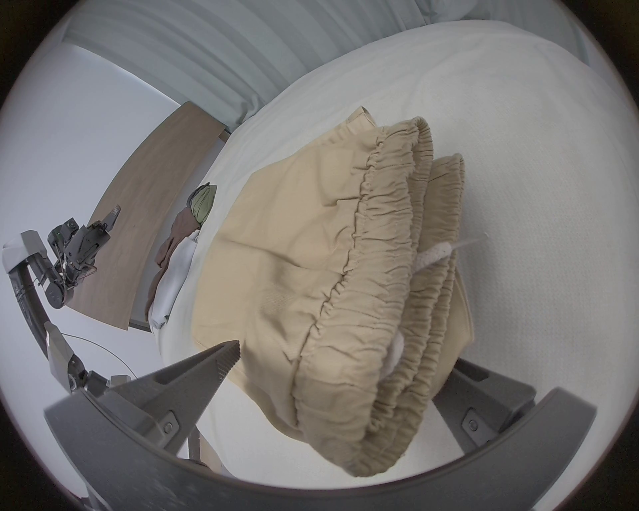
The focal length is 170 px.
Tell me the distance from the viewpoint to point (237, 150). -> It's about 59.0cm away.
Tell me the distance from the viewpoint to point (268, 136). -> It's about 39.6cm away.
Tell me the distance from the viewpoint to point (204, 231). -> It's about 39.8cm away.
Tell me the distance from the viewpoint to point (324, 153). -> It's about 13.1cm away.
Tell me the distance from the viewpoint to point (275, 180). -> It's about 17.9cm away.
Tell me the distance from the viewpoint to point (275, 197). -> It's about 16.3cm away.
